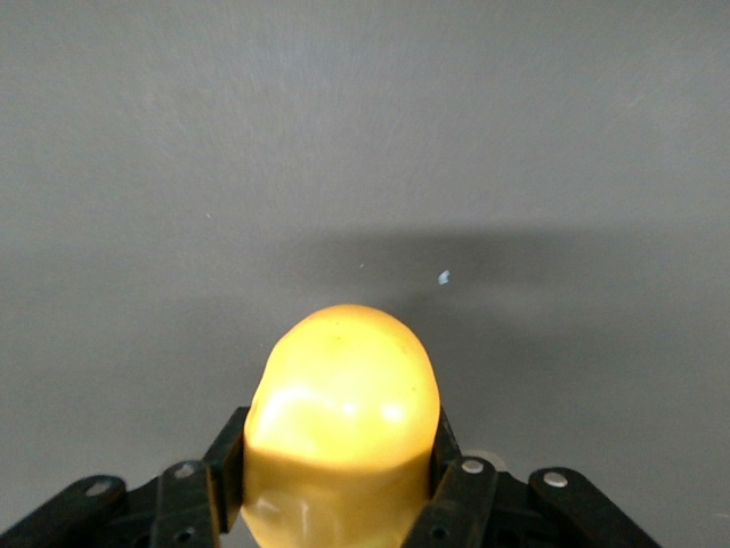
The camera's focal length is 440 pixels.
- Checking: how far is the potato @ <342, 400> from my camera right now? [cm] Number only.
= 11.5
- Check which of the surface at <191, 163> and the surface at <505, 432> is farther from the camera.
= surface at <505, 432>
- Find the distance between the surface at <568, 225> and the camera. [cm] Number only.
= 22.5
- is the surface at <414, 457> further away than 5.8 cm from cam
= yes
- How far is the surface at <414, 457> to the potato @ <342, 400>? [cm] Number only.
= 2.6
- i need the depth for the surface at <564, 281>
[cm] Number only.
= 23.2
- What's the camera depth reading for the surface at <699, 260>? [cm] Number only.
= 22.9
